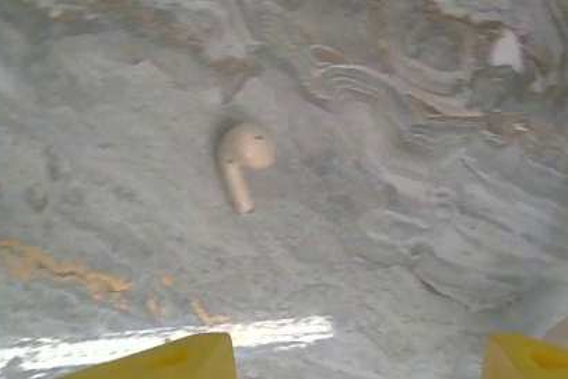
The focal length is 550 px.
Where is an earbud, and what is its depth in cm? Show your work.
Pixel: (246, 146)
Endpoints: (229, 194), (257, 126)
Apparent size = √((257 − 229)² + (194 − 126)²) = 74 px
Actual size ≈ 2.5 cm
Depth = focal length × actual size ÷ apparent size = 550 × 2.5 ÷ 74 = 18.6 cm
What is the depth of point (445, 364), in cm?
26.8
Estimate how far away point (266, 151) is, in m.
0.19
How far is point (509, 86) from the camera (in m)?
0.26
